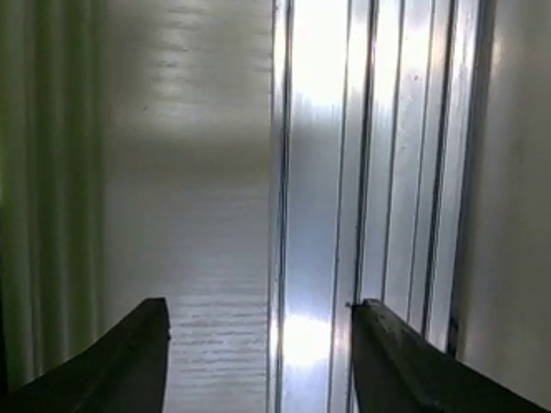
point (118, 24) or point (351, 292) in front: point (118, 24)
point (264, 98) camera range: 8.4 inches
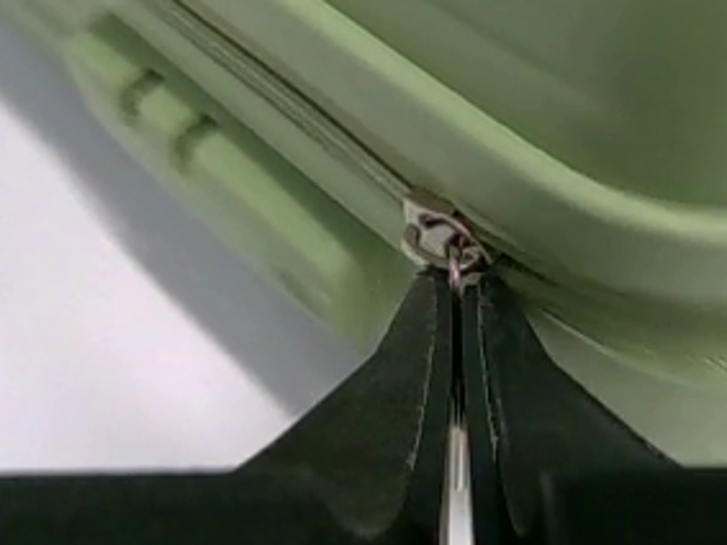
point (427, 286) or point (19, 158) in front: point (427, 286)
point (638, 196) camera range: 4.5 inches
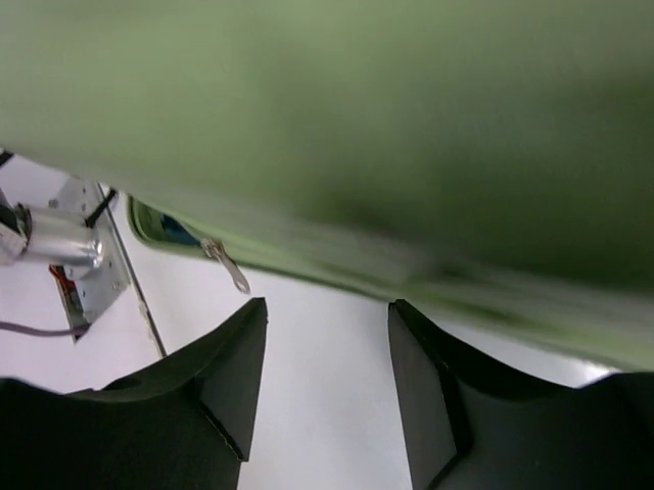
point (353, 359) or point (495, 381) in front: point (495, 381)
point (482, 334) camera range: 10.7 inches
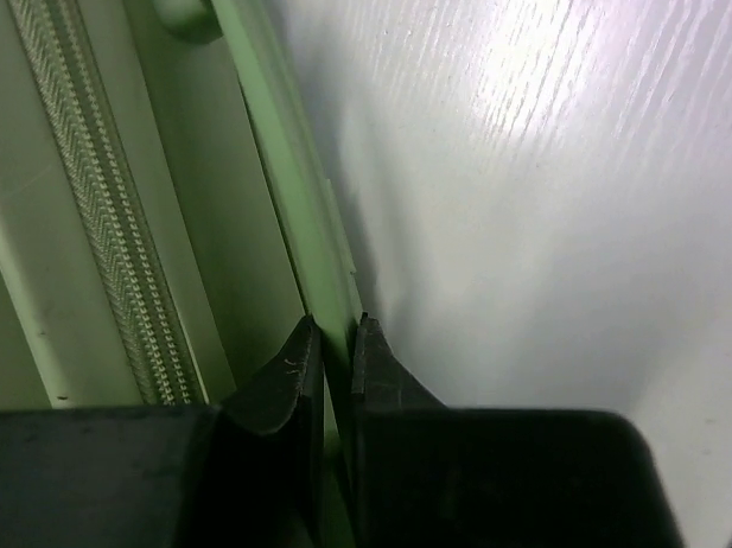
point (411, 271) or point (145, 115) in front: point (145, 115)
point (688, 249) camera range: 6.6 inches
